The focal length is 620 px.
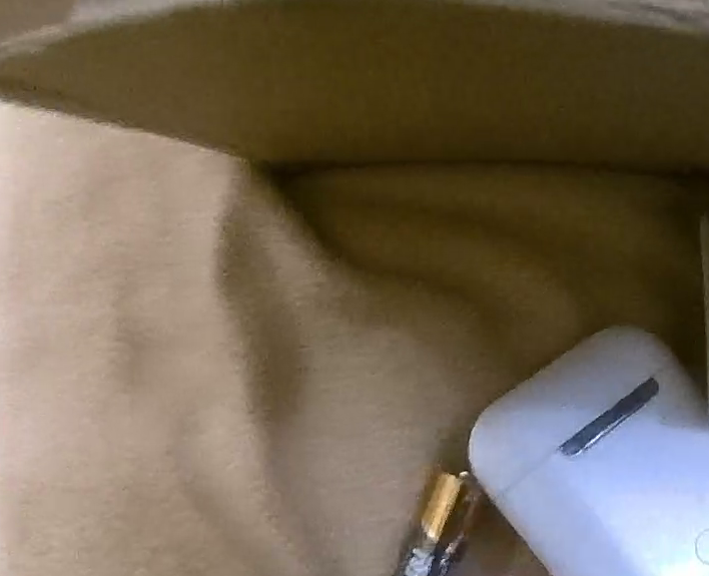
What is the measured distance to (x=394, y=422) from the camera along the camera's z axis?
0.360ft

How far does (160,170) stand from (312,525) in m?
0.084

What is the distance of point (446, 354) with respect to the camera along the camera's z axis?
0.111 meters

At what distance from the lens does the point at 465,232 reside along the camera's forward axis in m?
0.116

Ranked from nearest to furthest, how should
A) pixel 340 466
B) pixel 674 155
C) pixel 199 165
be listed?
pixel 674 155 → pixel 340 466 → pixel 199 165

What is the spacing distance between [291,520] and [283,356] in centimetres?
3.1

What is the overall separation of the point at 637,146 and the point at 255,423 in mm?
82

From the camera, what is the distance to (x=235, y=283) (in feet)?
0.402

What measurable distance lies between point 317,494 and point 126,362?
0.167 feet

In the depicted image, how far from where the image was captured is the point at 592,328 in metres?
0.107

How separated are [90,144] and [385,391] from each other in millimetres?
99

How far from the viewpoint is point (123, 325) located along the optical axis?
12.8cm

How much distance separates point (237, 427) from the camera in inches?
4.56

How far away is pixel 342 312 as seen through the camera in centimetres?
11.7

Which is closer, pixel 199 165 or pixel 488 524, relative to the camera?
pixel 488 524

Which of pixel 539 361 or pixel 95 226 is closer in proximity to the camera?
pixel 539 361

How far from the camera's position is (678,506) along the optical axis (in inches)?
3.14

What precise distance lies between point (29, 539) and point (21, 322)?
50 millimetres

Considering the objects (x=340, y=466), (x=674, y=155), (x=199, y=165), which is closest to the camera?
(x=674, y=155)

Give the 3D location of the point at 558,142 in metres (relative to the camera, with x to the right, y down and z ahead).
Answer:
(0.030, -0.024, 0.093)

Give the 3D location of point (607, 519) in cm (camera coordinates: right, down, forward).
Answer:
(3.7, 3.4, 8.1)

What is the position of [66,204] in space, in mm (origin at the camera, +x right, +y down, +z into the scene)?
(-72, -24, 142)

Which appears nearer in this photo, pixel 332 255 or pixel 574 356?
pixel 574 356
